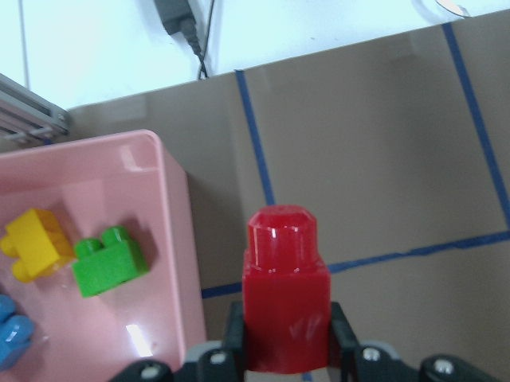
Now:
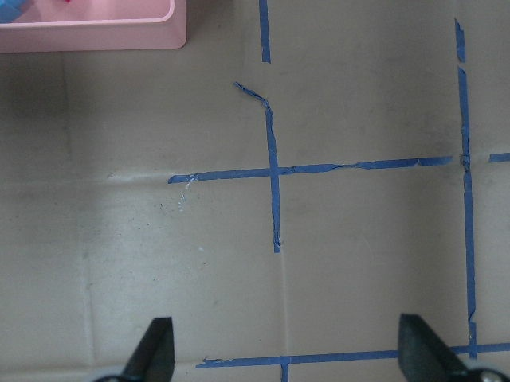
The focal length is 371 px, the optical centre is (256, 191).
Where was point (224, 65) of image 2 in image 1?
out of view
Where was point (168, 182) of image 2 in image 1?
out of view
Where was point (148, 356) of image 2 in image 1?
on the gripper
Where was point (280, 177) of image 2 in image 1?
out of view
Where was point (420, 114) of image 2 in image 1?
out of view
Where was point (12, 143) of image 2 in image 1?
out of view
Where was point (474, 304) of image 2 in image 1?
out of view
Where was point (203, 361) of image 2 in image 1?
out of view
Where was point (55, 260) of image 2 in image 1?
out of view
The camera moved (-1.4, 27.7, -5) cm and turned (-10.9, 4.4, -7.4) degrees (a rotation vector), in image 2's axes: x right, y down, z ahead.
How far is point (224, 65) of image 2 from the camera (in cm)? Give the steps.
Same point in image 1: out of view, so can't triangulate
Estimated depth ≈ 45.6 cm
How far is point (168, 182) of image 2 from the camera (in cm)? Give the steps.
Same point in image 1: out of view, so can't triangulate
Estimated depth ≈ 46.4 cm
